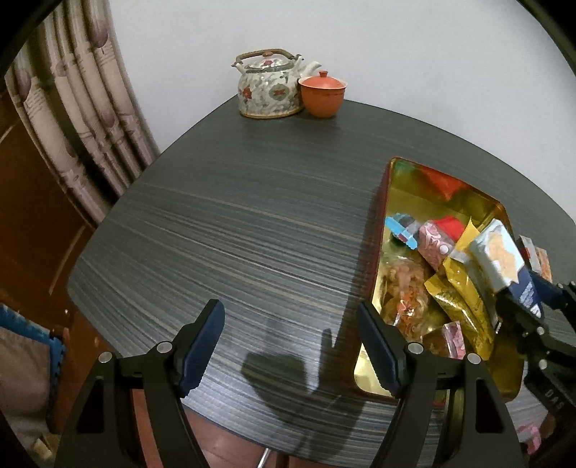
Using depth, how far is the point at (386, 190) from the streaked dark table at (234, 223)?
16.1 centimetres
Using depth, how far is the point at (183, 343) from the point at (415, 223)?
21.5 centimetres
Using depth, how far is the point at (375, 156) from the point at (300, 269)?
21.5 centimetres
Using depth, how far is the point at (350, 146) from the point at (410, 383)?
32.9 centimetres
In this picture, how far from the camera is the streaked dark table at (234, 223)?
23.8 centimetres
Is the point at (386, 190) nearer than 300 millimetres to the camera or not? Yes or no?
Yes
